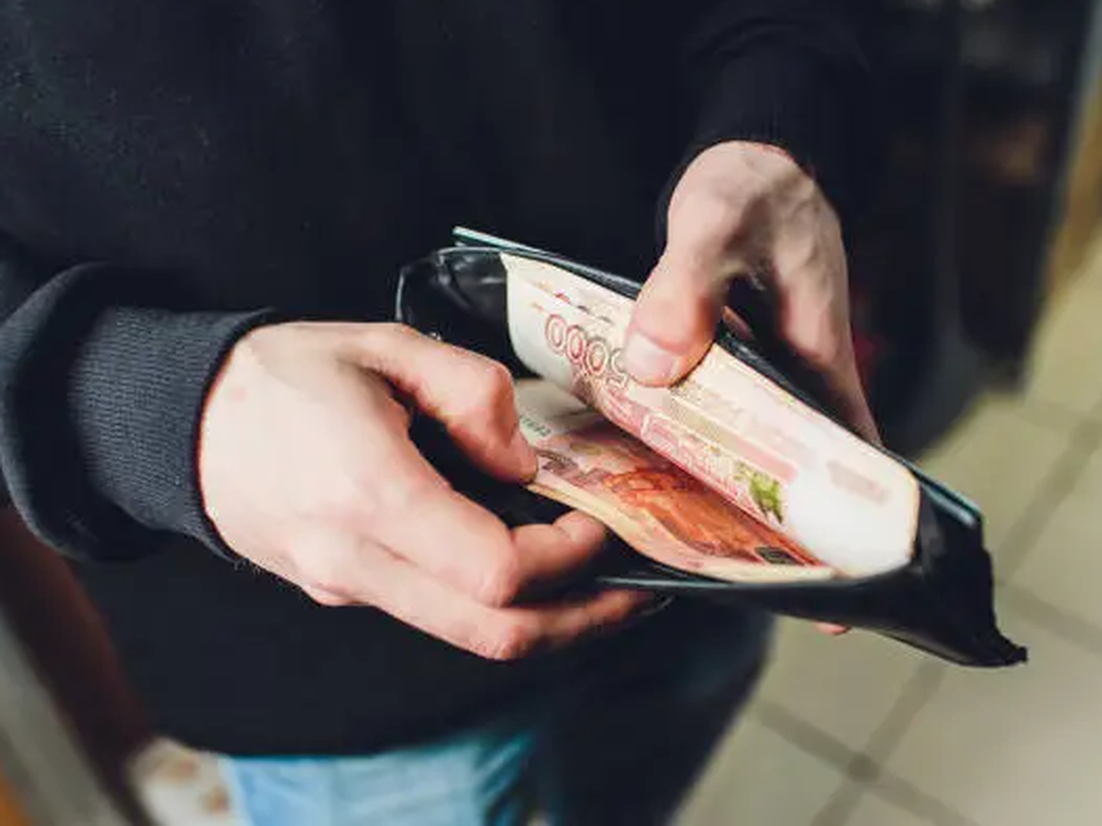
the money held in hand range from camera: 22 inches
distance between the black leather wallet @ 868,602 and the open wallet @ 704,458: 3 inches
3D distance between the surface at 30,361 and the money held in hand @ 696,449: 8 inches
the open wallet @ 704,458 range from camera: 22 inches
